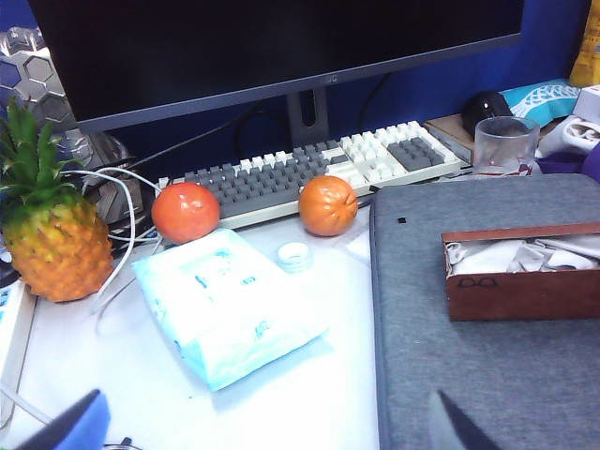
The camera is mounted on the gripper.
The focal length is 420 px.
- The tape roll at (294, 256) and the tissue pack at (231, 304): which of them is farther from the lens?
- Probably the tape roll.
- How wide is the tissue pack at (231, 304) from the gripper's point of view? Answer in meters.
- Around 0.127 meters, I'd say.
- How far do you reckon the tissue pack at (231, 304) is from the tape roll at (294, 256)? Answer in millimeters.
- Around 122 millimeters.
